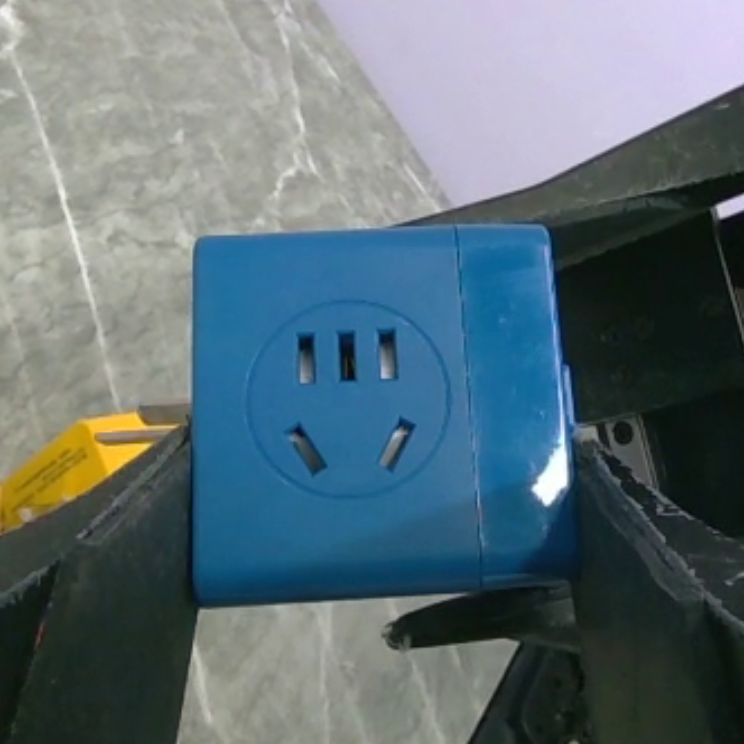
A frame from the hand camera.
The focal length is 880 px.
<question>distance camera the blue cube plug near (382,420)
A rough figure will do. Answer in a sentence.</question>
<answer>It's 133 mm away.</answer>
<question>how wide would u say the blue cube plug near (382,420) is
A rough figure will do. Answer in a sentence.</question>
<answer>I'd say 57 mm.</answer>
